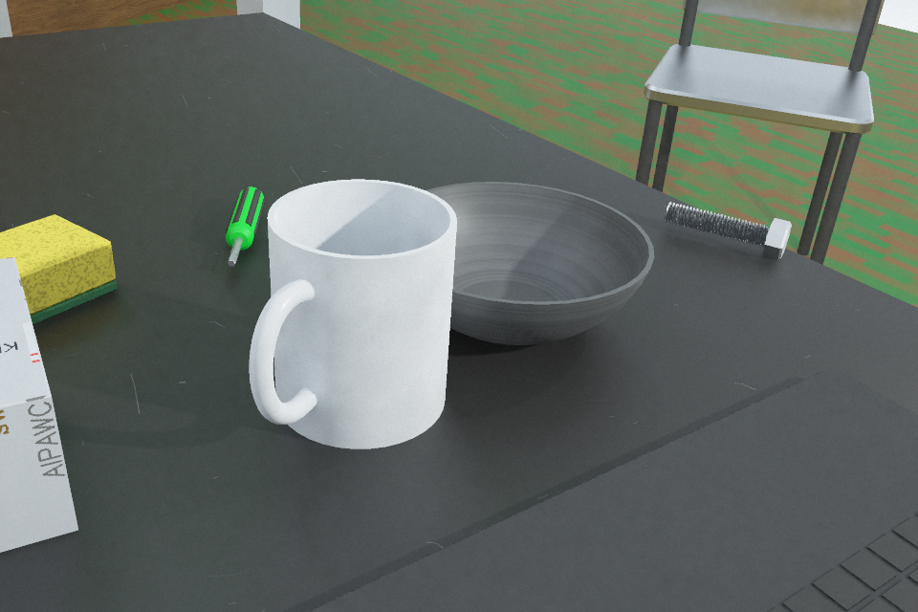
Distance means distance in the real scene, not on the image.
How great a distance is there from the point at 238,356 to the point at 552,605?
0.237m

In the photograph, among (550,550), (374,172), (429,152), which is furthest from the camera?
(429,152)

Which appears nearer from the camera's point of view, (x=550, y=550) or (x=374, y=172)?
(x=550, y=550)

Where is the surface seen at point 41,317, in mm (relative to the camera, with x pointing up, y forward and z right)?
(-7, 515, -238)

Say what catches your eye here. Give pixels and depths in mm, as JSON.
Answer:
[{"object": "mug", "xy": [356, 313], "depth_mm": 398}, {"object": "bowl", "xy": [539, 261], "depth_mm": 595}]

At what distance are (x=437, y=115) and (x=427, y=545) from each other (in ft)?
1.871

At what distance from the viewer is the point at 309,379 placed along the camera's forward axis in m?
0.422

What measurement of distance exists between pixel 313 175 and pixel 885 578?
0.511m

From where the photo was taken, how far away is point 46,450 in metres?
0.354

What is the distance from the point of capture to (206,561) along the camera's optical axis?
369 mm

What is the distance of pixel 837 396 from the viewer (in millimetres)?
480

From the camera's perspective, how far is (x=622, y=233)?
1.853 feet

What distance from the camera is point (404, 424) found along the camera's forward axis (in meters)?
0.438

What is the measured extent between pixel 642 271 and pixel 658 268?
126 millimetres

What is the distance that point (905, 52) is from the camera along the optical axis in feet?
13.803

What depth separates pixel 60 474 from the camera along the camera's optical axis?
362mm

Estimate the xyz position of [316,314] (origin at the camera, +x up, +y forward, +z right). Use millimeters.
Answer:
(-4, 402, -63)

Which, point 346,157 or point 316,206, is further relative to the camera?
point 346,157
